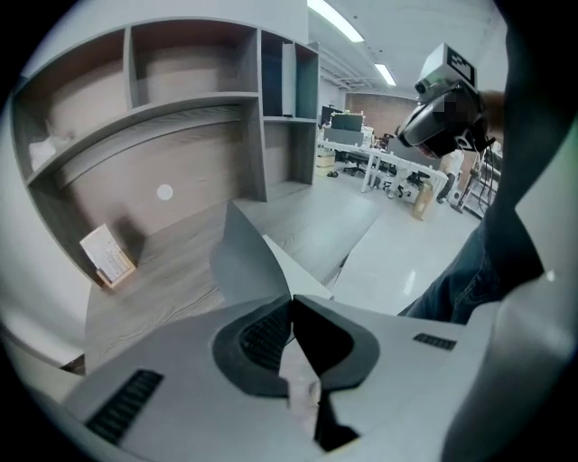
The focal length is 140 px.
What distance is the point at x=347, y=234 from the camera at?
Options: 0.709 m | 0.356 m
0.356 m

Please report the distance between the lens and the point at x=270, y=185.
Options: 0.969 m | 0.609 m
0.609 m

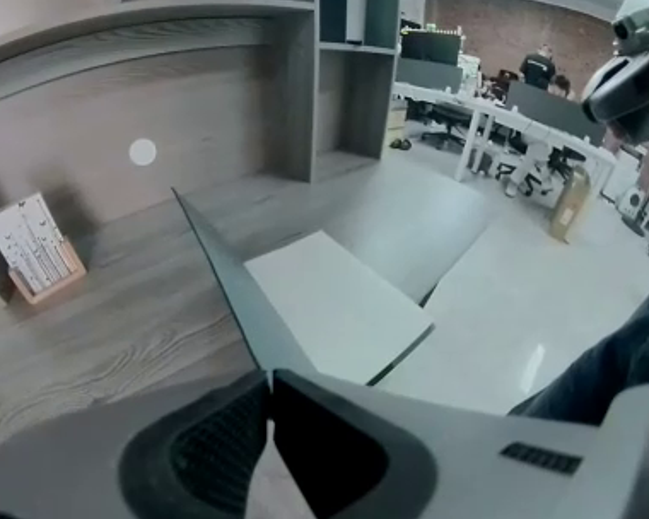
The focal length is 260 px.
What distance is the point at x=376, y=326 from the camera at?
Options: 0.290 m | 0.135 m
0.290 m

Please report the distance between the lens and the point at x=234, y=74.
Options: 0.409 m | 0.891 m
0.409 m

